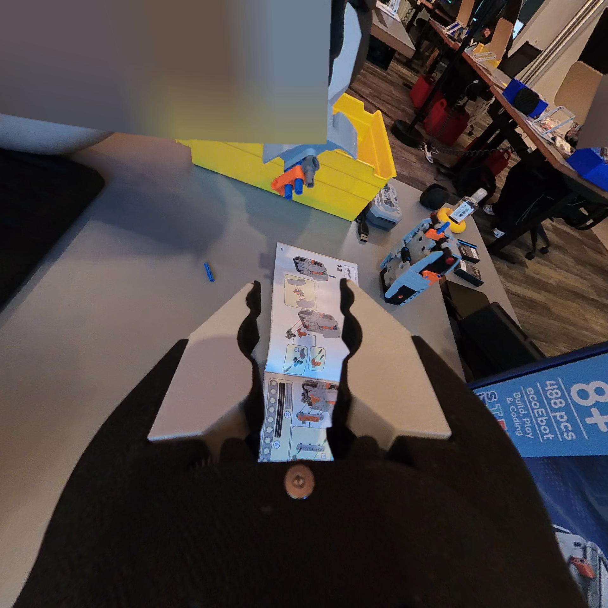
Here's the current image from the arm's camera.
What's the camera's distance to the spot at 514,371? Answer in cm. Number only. 22.3
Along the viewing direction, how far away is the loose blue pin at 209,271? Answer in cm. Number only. 28.6
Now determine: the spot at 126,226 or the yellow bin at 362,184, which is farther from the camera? yellow bin at 362,184
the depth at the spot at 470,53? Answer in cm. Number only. 259.4
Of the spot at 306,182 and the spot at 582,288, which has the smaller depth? spot at 306,182
